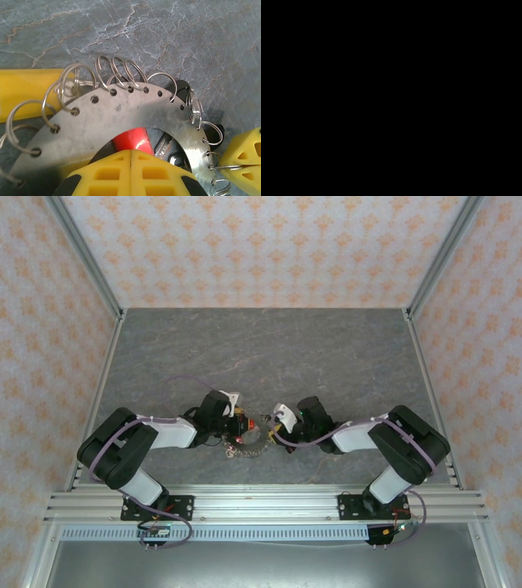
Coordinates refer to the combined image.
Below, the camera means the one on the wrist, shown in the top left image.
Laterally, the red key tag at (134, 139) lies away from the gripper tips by 0.1 inches to the right.
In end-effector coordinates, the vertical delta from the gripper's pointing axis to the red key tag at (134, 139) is 0.4 inches up.
